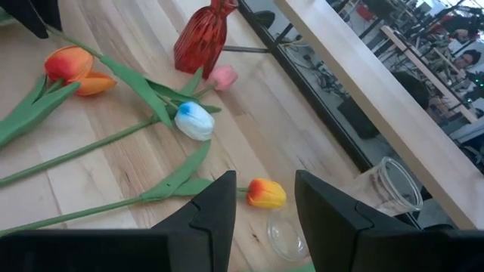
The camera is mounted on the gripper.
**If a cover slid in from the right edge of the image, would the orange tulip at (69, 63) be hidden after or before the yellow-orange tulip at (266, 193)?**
After.

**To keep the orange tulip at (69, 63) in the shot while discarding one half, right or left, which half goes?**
Right.

